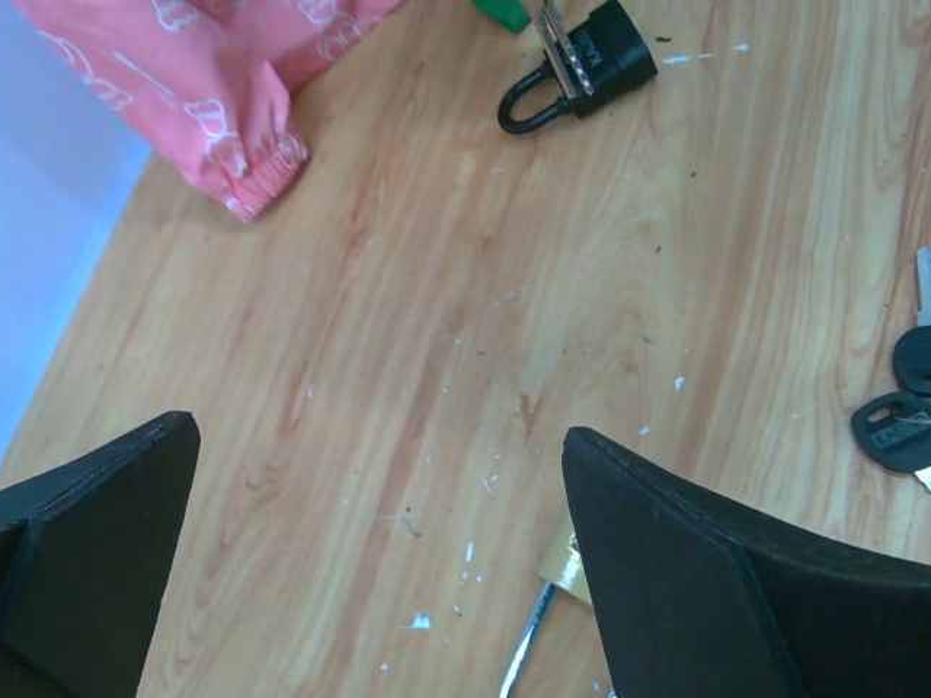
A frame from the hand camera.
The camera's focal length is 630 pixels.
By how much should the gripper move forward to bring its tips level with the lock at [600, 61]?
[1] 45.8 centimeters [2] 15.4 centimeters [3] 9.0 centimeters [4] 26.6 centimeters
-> 4
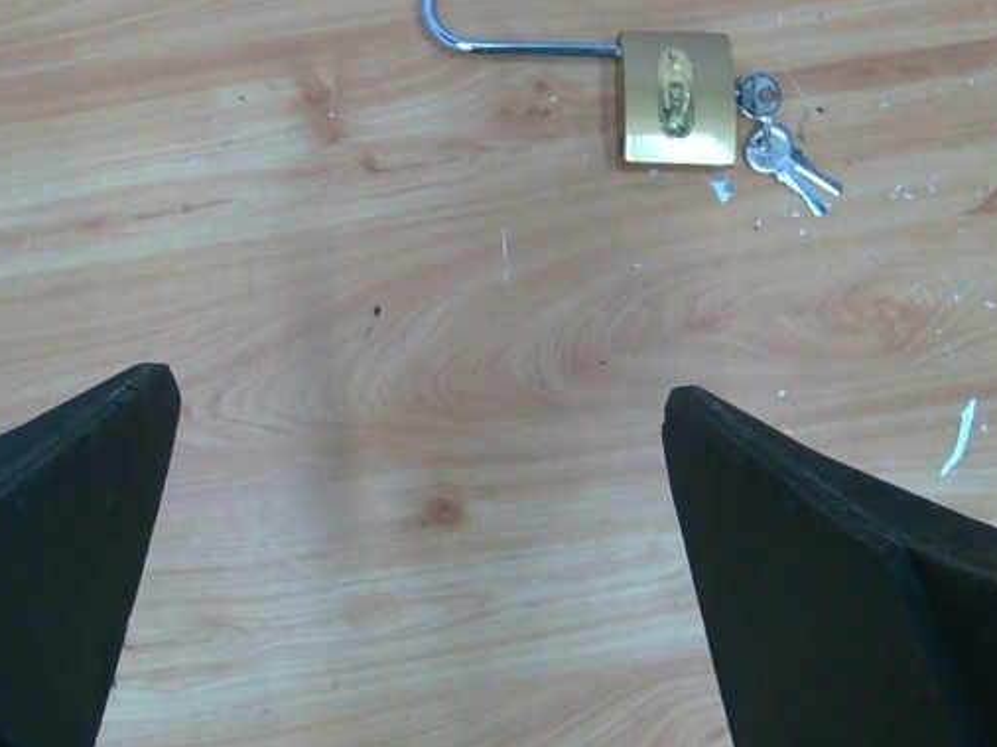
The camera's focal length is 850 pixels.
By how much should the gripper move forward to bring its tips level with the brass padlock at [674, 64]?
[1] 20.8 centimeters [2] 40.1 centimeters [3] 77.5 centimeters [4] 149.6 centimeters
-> 1
